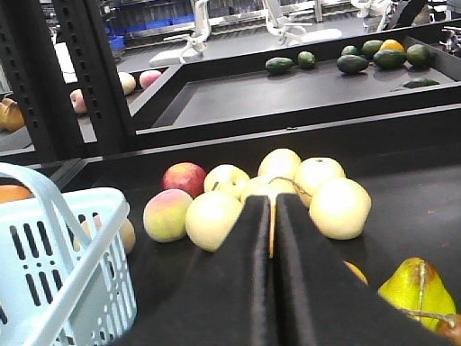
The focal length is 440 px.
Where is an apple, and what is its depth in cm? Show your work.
Location: (166, 210)
Endpoints: (167, 189), (167, 241)
Apparent size = 241 − 189 = 52 px
Real size ≈ 7.8 cm
Depth = focal length × real size / apparent size = 440 × 7.8 / 52 = 66.0 cm
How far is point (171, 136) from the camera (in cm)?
94.6
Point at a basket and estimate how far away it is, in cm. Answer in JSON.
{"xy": [35, 286], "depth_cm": 54.5}
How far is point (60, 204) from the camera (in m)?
0.38
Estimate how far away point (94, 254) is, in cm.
40.1
